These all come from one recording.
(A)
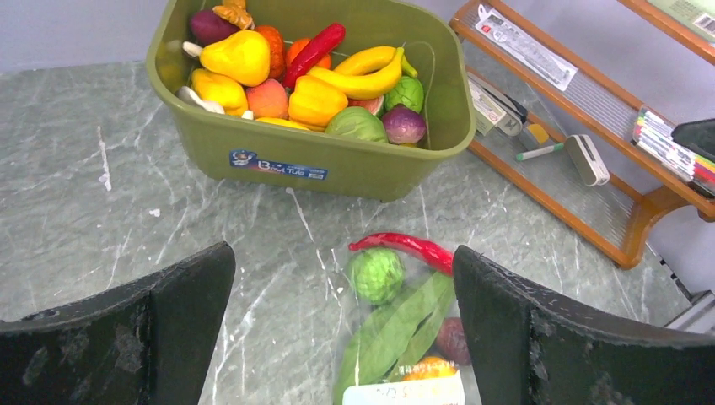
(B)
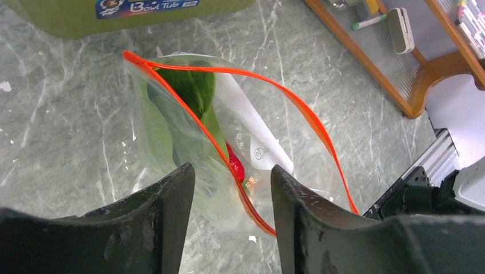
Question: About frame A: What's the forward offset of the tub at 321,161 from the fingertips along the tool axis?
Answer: It's 23 cm.

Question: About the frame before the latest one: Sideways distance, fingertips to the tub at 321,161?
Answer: Estimate: 4 cm left.

